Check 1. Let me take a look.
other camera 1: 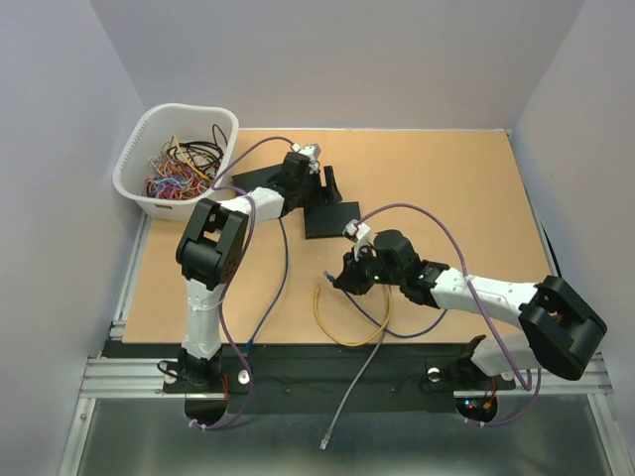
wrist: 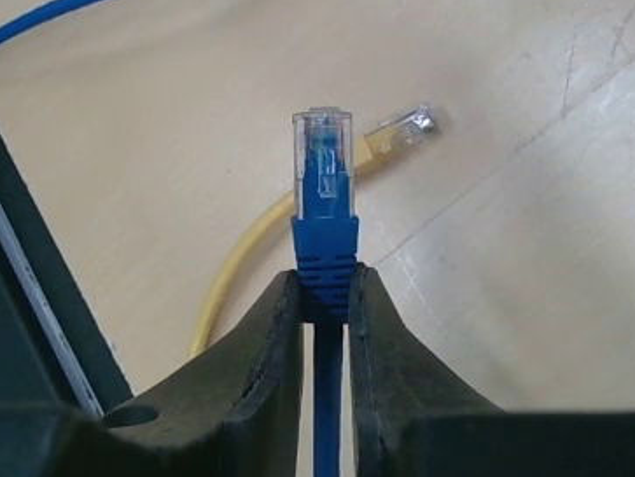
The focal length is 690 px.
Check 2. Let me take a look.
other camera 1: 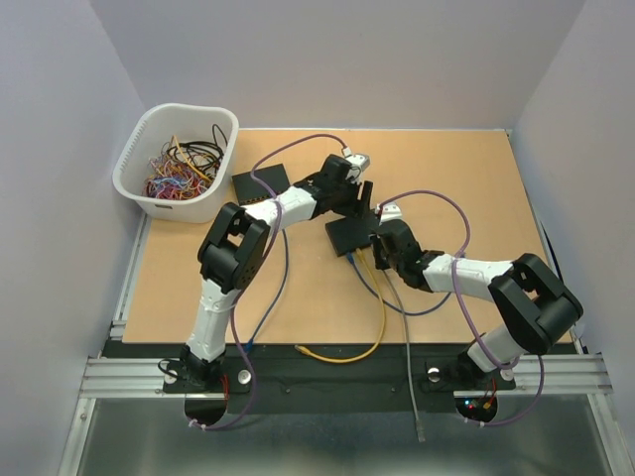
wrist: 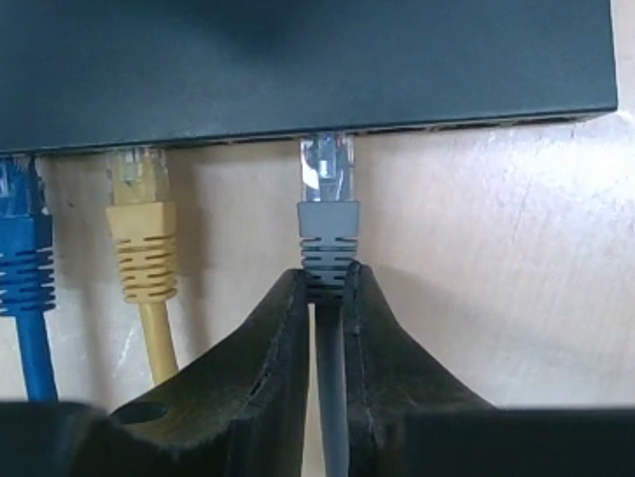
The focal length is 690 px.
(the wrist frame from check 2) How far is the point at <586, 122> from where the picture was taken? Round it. 16 centimeters
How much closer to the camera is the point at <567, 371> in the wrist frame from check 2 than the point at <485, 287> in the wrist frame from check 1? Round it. 5 centimeters
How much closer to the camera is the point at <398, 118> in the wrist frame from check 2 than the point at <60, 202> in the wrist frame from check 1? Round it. 16 centimeters
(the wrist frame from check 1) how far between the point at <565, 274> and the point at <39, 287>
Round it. 21 centimeters
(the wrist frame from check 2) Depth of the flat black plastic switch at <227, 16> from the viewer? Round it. 14 centimeters
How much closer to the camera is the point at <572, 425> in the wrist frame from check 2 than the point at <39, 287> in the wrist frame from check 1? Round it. 26 centimeters
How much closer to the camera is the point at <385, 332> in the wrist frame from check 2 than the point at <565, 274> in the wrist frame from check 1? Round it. 9 centimeters
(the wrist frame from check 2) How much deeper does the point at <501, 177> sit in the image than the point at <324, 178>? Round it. 2 centimeters
